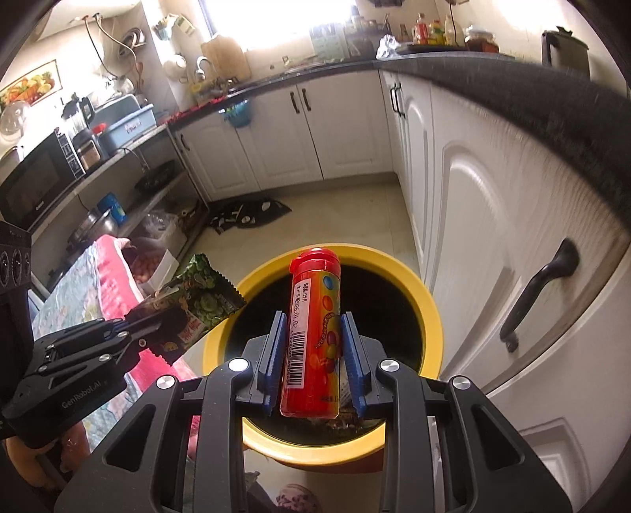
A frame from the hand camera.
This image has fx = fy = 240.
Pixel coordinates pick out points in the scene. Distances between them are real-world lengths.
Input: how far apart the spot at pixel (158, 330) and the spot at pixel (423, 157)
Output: 0.600 metres
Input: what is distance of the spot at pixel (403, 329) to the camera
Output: 0.278 metres
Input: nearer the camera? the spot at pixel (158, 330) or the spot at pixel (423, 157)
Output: the spot at pixel (158, 330)
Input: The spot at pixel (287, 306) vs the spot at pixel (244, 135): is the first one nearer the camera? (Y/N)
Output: Y
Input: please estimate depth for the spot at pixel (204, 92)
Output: 1.346 metres
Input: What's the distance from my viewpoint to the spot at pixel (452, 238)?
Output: 0.359 metres
